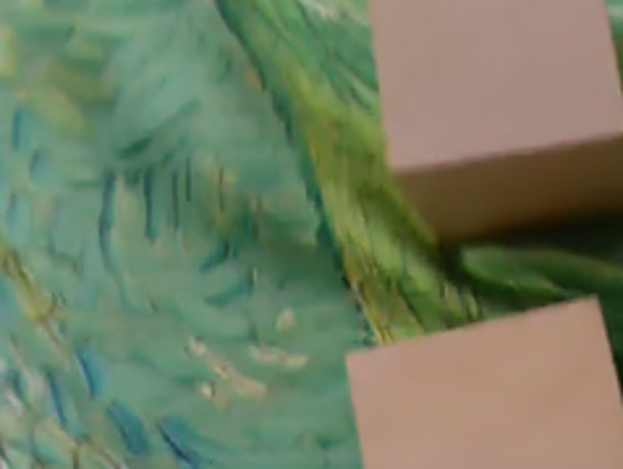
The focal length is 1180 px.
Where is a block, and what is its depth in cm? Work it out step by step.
Pixel: (490, 11)
Edges: (382, 98), (614, 57)
Apparent size = √((614 − 382)² + (98 − 57)²) = 236 px
Actual size ≈ 5.6 cm
Depth = focal length × actual size / apparent size = 1180 × 5.6 / 236 = 28.0 cm
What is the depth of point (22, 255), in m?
0.358
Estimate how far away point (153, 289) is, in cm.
34.8
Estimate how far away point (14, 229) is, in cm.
36.0
